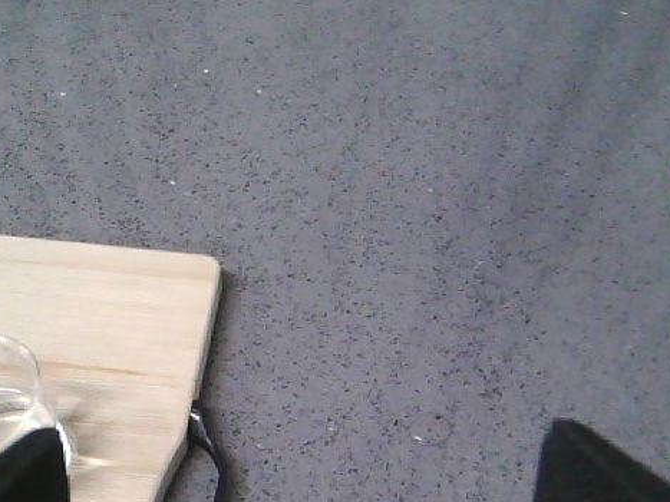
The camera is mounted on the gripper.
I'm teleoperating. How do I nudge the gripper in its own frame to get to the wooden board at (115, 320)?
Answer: left 9.1 cm, down 6.2 cm and forward 20.7 cm
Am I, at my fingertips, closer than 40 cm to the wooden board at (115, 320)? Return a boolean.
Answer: true
